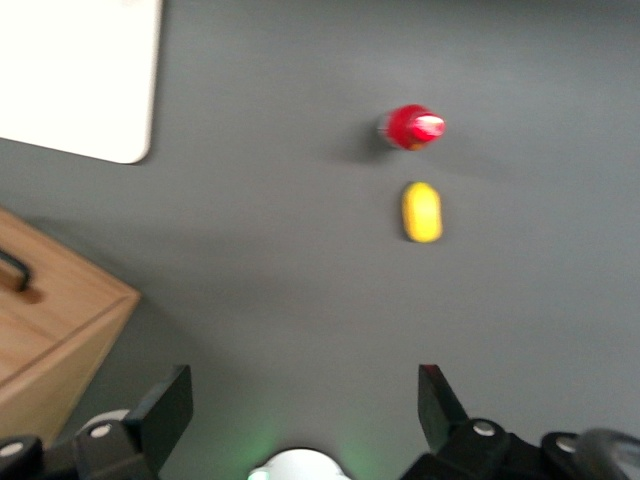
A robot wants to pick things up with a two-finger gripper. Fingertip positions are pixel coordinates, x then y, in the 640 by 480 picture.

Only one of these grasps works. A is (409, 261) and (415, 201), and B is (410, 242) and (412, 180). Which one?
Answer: B

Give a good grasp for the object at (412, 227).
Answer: [[396, 214], [441, 209]]

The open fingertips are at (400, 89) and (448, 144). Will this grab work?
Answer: Yes

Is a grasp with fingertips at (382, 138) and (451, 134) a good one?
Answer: Yes

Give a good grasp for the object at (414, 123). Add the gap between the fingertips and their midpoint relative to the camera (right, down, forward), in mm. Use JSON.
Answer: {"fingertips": [[414, 101], [420, 153]], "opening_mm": 54, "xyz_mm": [98, -119, 405]}

